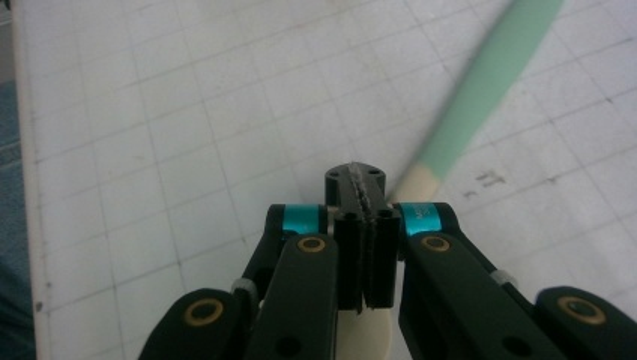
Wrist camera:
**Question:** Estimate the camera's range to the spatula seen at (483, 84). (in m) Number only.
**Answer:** 0.126

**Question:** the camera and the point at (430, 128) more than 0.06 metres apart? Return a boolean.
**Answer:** True

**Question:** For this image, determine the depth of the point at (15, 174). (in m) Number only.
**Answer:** 0.211

